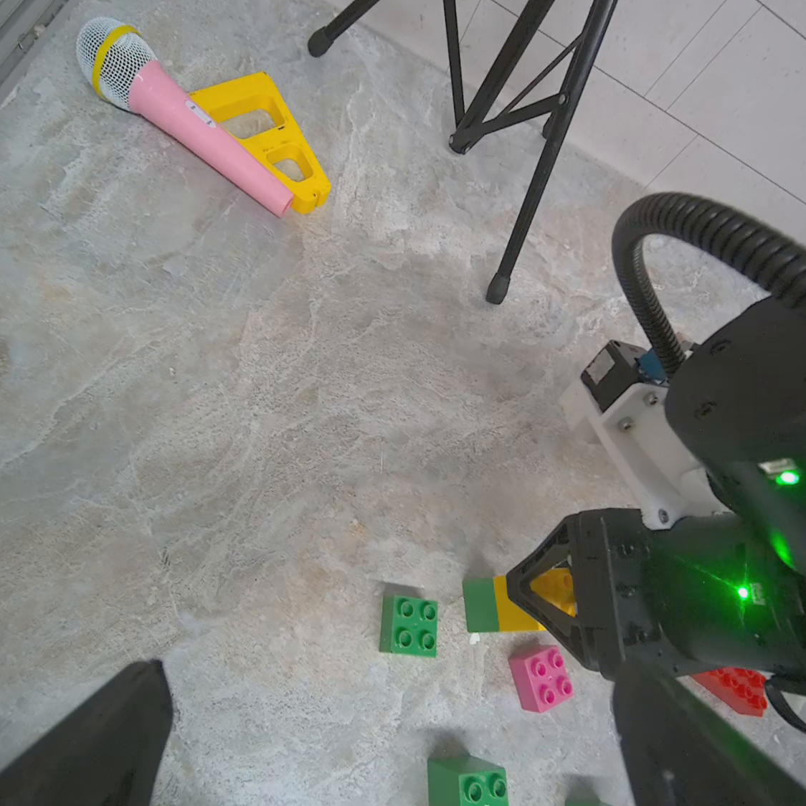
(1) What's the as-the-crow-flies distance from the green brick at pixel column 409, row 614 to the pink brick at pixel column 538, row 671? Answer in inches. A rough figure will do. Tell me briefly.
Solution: Around 4 in, point to point.
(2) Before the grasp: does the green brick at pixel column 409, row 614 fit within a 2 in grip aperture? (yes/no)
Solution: Yes.
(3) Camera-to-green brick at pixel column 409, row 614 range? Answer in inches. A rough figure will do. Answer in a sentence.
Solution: It's about 12 in away.
